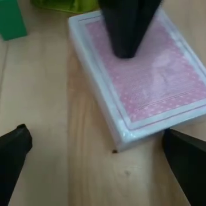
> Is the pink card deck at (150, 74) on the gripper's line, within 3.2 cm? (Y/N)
N
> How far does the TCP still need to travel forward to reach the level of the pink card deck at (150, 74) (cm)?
Around 1.1 cm forward.
